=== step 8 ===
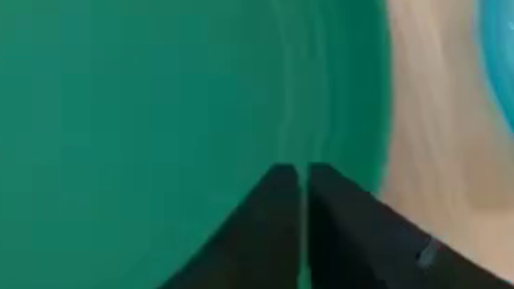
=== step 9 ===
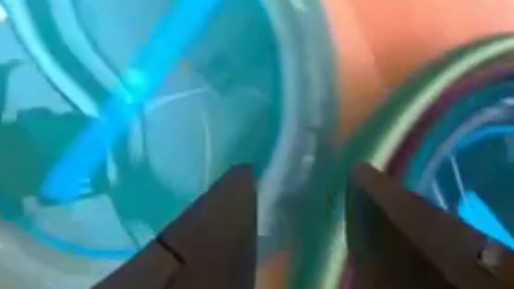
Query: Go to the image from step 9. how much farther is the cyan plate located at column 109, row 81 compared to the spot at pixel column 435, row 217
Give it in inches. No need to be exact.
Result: around 5 inches
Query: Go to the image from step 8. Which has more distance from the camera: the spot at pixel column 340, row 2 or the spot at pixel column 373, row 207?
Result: the spot at pixel column 340, row 2
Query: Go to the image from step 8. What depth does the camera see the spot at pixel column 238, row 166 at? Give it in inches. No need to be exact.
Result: around 8 inches
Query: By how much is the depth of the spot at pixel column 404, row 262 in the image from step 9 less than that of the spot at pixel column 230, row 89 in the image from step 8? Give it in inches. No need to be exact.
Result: 5 inches
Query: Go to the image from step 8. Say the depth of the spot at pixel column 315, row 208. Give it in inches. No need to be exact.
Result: around 4 inches
